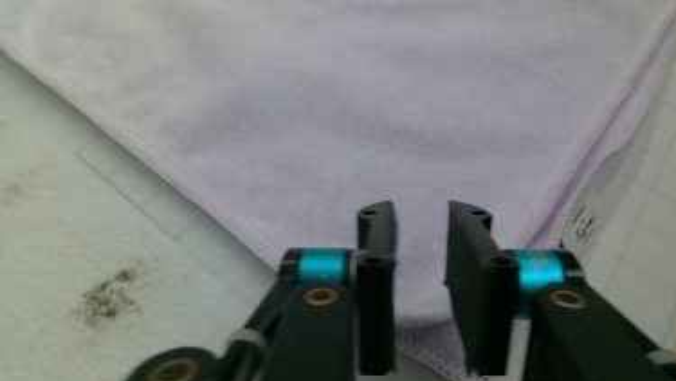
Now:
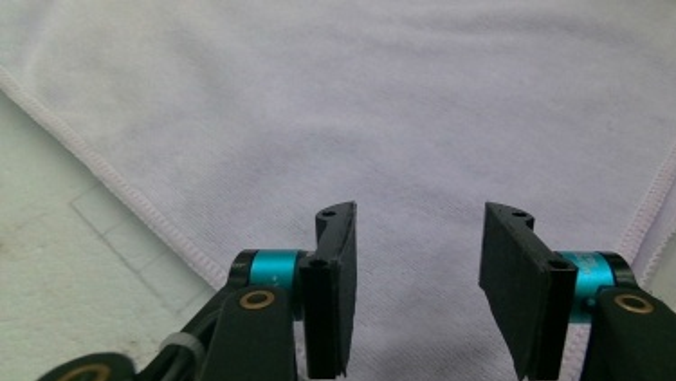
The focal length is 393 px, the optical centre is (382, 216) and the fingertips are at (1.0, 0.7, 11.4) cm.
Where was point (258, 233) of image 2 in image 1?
[244, 169]
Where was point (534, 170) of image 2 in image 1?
[489, 109]
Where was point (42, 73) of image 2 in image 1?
[40, 37]
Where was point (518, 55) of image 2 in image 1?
[480, 10]
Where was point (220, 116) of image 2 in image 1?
[205, 70]
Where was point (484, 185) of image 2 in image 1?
[443, 120]
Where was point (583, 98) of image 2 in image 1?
[537, 47]
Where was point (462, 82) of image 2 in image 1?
[427, 35]
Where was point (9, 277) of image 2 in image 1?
[29, 213]
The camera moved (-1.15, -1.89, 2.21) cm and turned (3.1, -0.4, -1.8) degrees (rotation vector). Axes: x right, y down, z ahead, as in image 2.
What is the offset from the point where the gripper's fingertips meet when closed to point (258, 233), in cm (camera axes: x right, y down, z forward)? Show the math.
Same point in image 1: (244, 169)
Lens distortion: small
Without the rotation = (244, 169) rotated by (-3.1, 0.4, 1.8) degrees = (249, 186)
Parallax in y = 186 - 233 = -47 px
Pixels from centre = 186 - 216 = -30 px
Depth = (focal length · move down - pixels from centre · move ahead) / parallax = (393 · (-1.89) - (-30) · 2.21) / (-47) = (-742.77 - (-66.3)) / (-47) = -676.47 / (-47) = 14.4 cm
Right of the camera = (x - centre x) · depth / focal length = (258 - 382) · 14.4 / 393 = -4.5 cm
Down from the camera = (y - centre y) · depth / focal length = (233 - 216) · 14.4 / 393 = 0.6 cm
Offset = (right, down, depth) - fingertips = (-4.5, 0.6, 14.4) - (1.0, 0.7, 11.4) = (-5.5, -0.1, 3.0) cm
Would closing now pinch that exact spot? no
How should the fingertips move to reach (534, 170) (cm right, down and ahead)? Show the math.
Same point in image 1: (489, 109)
Lens distortion: small
Without the rotation = (489, 109) rotated by (-3.1, 0.4, 1.8) degrees = (493, 135)
Parallax in x = 493 - 534 = -41 px
Pixels from centre = 493 - 382 = 111 px
Depth = (focal length · move right - pixels from centre · move ahead) / parallax = (393 · (-1.15) - 111 · 2.21) / (-41) = (-451.95 - 245.31) / (-41) = -697.26 / (-41) = 17.0 cm
Right of the camera = (x - centre x) · depth / focal length = (534 - 382) · 17.0 / 393 = 6.6 cm
Down from the camera = (y - centre y) · depth / focal length = (170 - 216) · 17.0 / 393 = -2.0 cm
Offset = (right, down, depth) - fingertips = (6.6, -2.0, 17.0) - (1.0, 0.7, 11.4) = (5.6, -2.7, 5.6) cm
Would closing now pinch that exact spot? no
